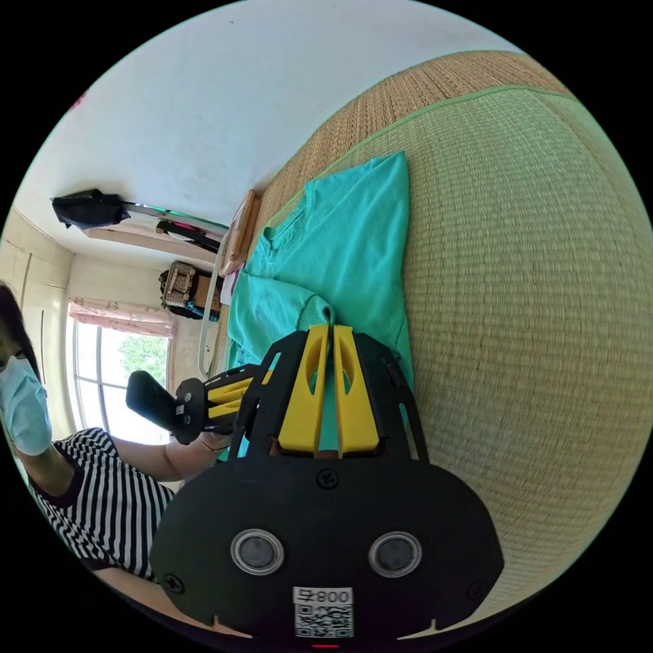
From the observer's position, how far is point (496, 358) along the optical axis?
0.118m

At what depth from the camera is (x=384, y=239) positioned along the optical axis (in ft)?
0.671

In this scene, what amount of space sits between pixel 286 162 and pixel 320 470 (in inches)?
40.12

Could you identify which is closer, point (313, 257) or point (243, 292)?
point (313, 257)

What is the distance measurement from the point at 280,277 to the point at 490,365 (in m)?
0.422

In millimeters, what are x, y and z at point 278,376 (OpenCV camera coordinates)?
(-23, 19, 82)

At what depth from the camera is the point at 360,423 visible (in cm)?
6.6

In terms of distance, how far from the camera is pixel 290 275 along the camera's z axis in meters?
0.389

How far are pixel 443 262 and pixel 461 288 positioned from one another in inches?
1.33

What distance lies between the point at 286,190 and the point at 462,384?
2.452 feet

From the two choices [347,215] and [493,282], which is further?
[347,215]

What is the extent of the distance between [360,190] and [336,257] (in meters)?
0.112

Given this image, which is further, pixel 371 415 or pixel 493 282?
pixel 493 282

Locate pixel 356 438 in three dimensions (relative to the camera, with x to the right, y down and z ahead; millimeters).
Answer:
(10, 37, 62)

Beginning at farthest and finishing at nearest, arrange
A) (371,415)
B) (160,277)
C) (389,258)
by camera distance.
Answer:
(160,277) → (389,258) → (371,415)

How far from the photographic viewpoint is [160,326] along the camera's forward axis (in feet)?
7.937

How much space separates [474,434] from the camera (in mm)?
119

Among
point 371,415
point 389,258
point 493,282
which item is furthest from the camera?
point 389,258

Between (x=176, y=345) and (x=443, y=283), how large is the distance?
12.188ft

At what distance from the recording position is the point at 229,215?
3.565 ft

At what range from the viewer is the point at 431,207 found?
172 mm

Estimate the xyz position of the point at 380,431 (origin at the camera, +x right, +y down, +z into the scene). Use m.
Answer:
(0.019, 0.036, 0.063)

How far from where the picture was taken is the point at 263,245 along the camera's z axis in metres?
0.574
